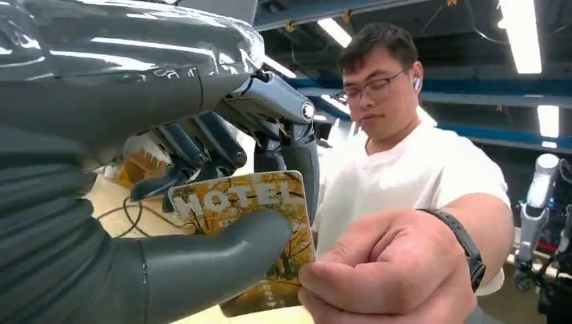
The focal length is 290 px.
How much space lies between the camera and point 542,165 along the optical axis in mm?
1541
